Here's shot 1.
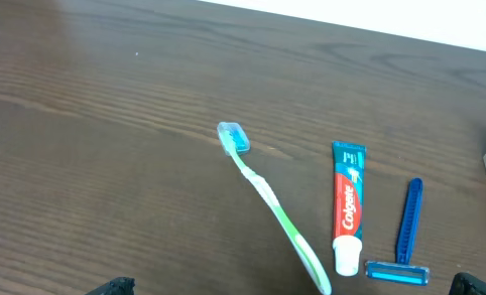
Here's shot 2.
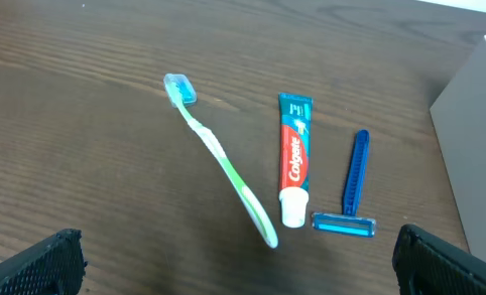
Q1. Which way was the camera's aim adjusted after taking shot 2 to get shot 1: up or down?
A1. Up

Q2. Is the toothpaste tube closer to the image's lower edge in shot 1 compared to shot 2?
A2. Yes

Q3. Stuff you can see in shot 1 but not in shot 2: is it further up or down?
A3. Up

